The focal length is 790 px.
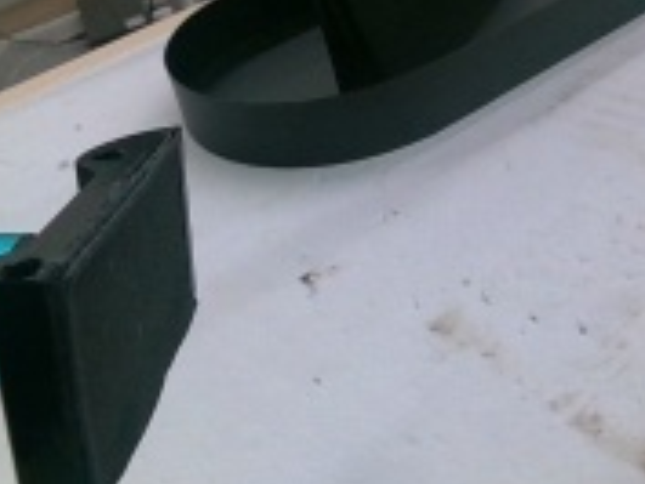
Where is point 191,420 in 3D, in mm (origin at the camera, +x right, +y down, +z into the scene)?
(-36, 49, 227)

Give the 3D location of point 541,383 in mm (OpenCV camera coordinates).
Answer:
(58, 37, 208)

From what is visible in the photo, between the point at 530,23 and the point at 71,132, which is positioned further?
the point at 71,132

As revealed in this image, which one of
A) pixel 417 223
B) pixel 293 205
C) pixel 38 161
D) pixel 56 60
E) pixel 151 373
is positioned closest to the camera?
pixel 151 373

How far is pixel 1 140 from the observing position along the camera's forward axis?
0.398 metres

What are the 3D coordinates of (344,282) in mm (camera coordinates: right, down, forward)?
(8, 12, 256)

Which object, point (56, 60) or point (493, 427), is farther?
point (56, 60)

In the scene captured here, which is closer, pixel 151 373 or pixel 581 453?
pixel 151 373

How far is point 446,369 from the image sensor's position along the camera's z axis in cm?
21.9

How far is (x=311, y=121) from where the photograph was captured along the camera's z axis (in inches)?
11.77

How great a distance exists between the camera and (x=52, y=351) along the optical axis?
0.243 ft

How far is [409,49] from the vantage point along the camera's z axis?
0.332 meters

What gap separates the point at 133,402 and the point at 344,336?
0.153m

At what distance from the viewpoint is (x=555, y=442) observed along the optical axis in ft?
0.635

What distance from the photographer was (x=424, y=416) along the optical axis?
0.209m

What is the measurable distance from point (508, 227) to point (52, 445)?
202 mm

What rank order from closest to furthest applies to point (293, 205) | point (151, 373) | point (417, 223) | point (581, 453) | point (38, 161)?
point (151, 373) → point (581, 453) → point (417, 223) → point (293, 205) → point (38, 161)

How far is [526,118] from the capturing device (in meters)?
0.308

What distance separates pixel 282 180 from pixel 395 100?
54 mm

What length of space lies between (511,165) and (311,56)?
5.80 inches

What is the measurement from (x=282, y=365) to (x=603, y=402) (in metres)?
0.090

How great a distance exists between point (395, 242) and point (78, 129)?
0.643 feet

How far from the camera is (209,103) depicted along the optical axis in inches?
12.41
